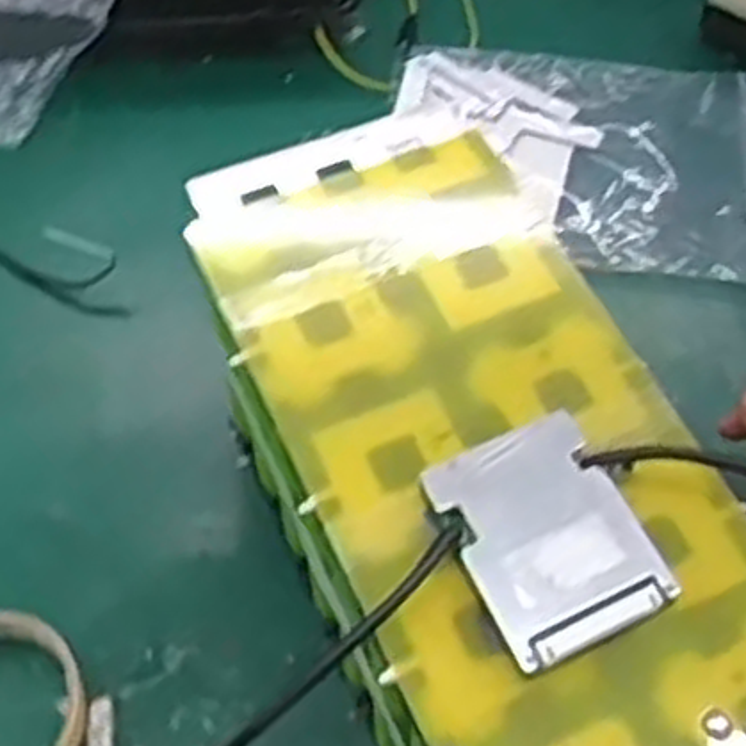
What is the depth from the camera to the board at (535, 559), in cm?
41.7
